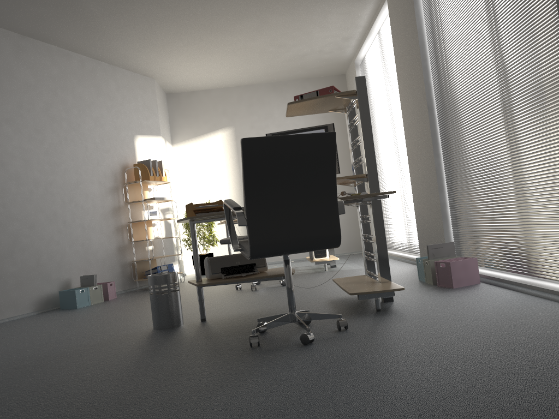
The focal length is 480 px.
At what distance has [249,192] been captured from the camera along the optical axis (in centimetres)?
238

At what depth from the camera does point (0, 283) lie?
15.4ft

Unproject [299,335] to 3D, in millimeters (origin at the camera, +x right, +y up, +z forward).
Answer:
(111, -684, 2621)

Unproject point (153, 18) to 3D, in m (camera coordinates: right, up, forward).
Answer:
(-1.36, 2.06, 5.22)

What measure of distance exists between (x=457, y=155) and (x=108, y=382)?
3185 mm

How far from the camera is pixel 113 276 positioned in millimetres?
5994

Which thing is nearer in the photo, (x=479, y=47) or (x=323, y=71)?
(x=479, y=47)

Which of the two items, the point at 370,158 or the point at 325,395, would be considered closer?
the point at 325,395

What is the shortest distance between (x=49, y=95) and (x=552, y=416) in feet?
18.5

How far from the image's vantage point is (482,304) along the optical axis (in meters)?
2.85

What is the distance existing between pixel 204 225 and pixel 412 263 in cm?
342

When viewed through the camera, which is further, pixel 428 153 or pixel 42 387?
pixel 428 153

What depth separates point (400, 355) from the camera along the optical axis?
2.04m

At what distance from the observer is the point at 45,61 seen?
5.47m

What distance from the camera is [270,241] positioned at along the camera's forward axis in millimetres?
2414

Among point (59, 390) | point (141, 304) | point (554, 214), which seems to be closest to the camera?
point (59, 390)

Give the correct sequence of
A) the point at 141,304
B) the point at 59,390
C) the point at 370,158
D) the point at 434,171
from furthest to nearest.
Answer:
the point at 141,304 → the point at 434,171 → the point at 370,158 → the point at 59,390

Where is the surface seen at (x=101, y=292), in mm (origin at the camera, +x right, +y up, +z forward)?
(-1966, -921, 5358)

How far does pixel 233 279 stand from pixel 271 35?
12.7 ft

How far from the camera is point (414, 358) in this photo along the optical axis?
1984mm

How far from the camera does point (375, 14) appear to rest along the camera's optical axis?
580 centimetres

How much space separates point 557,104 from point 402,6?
2624 mm

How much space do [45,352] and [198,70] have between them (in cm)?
499
